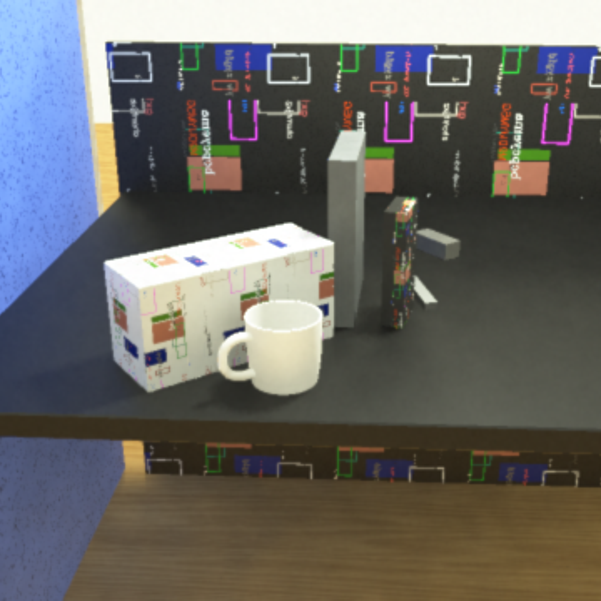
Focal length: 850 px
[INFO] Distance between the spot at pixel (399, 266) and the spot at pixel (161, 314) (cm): 30.4
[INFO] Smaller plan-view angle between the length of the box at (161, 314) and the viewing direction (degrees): 57
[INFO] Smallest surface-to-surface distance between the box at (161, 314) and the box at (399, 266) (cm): 6.8
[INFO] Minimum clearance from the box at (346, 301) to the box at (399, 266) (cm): 3.3
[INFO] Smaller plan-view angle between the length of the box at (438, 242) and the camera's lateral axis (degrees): 56
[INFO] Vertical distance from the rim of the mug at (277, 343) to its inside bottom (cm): 7.3
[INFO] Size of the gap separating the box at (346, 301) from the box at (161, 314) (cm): 1.1
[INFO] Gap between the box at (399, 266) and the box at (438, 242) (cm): 19.3
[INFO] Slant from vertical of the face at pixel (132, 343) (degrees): 0
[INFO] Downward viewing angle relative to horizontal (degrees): 23
